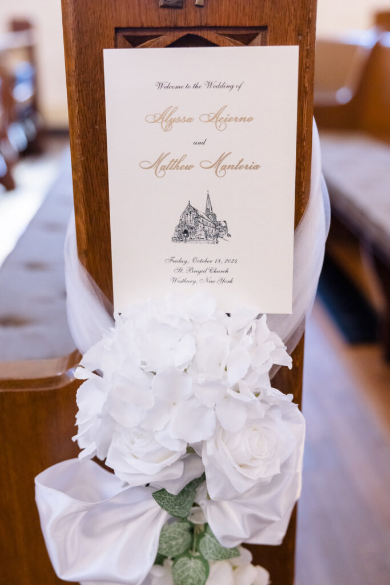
From the viewpoint of this photo, the wedding program card seen at [202, 172] is 70.8 cm away.
From the viewpoint of this photo, the white rose seen at [248, 449] is 66.6 cm away.
From the viewpoint of this photo, the white flower cluster seen at [186, 397] is 65.3 cm away.
From the viewpoint of this photo, point [136, 301] is 73.5 cm away.
From the viewpoint of this photo, point [292, 165] is 70.8 cm away.
From the viewpoint of this photo, point [220, 88] is 69.2 cm away.
A straight line from the wedding program card seen at [202, 172] to the white flower cluster seen at [186, 397] would be 17.9 cm long.
